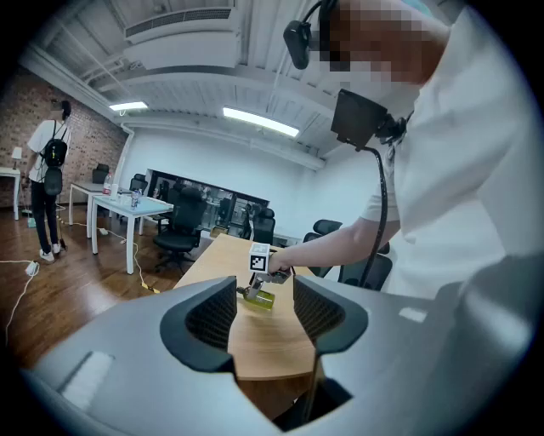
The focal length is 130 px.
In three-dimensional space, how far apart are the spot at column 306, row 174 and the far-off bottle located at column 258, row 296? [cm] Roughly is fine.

~256 cm

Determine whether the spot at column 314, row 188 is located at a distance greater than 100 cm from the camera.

yes

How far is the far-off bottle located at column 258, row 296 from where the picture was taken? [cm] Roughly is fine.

About 41 cm.

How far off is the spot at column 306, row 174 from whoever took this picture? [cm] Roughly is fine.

The spot at column 306, row 174 sits about 256 cm away.

